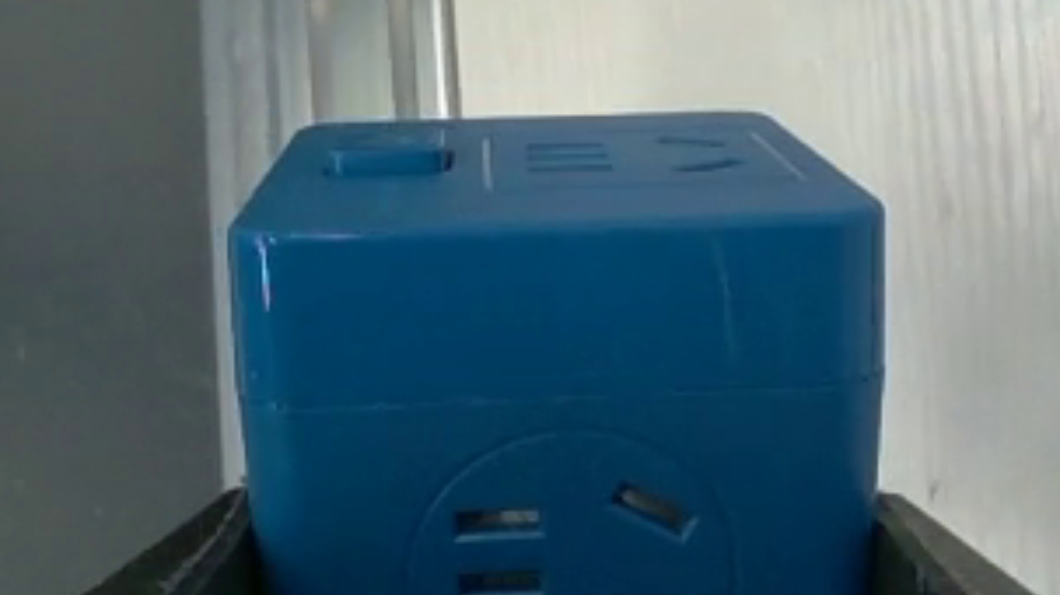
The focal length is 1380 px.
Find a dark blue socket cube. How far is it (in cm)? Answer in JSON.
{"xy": [561, 358], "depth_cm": 12.5}
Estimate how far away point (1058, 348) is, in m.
0.268
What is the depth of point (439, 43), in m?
0.363
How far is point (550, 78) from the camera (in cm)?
34.3
